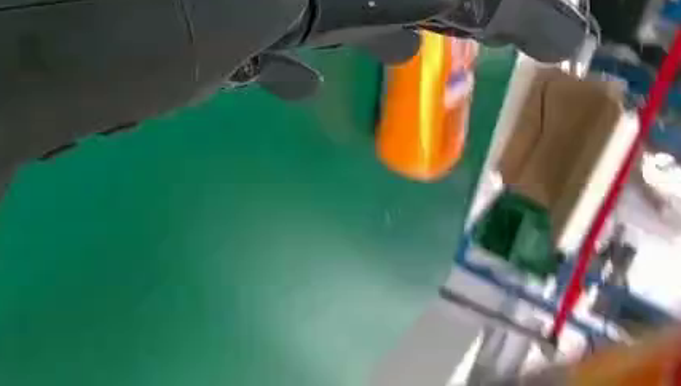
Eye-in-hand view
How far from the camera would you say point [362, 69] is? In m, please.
0.599
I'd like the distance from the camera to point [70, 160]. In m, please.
0.356
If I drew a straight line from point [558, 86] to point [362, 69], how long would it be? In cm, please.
60.8
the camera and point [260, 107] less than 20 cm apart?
No.
